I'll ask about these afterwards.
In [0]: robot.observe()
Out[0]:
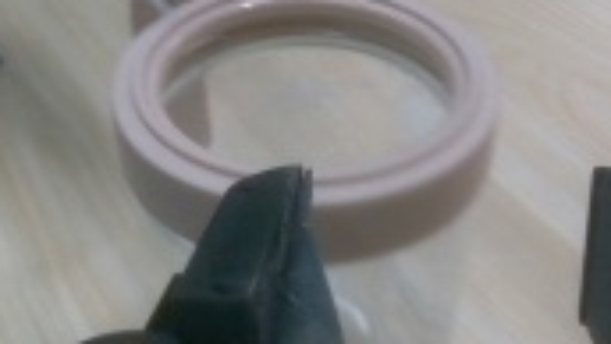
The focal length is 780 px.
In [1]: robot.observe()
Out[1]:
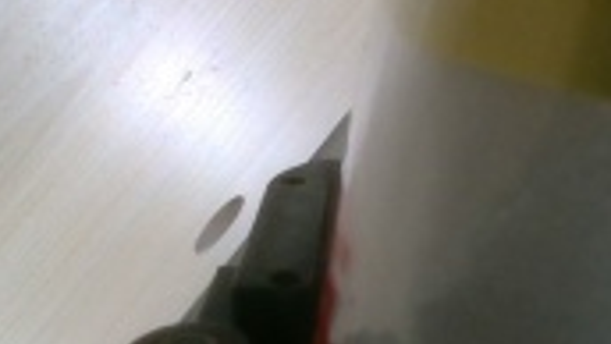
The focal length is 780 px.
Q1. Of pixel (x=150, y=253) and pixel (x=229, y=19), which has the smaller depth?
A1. Pixel (x=229, y=19).

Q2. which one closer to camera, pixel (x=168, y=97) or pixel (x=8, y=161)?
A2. Pixel (x=8, y=161).

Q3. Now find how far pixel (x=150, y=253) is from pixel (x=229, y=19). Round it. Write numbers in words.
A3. Eighteen centimetres.

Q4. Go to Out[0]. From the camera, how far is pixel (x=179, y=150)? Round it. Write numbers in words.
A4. Fourteen centimetres.

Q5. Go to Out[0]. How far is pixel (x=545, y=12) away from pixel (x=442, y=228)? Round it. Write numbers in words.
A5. Twenty-five centimetres.

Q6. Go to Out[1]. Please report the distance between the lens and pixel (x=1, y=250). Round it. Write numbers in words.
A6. Thirty-two centimetres.

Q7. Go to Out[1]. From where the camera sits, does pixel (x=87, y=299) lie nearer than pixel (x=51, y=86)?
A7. No.

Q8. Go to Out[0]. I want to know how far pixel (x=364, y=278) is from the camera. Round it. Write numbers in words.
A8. Fifteen centimetres.

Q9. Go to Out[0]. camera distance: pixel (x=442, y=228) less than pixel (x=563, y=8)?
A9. Yes.

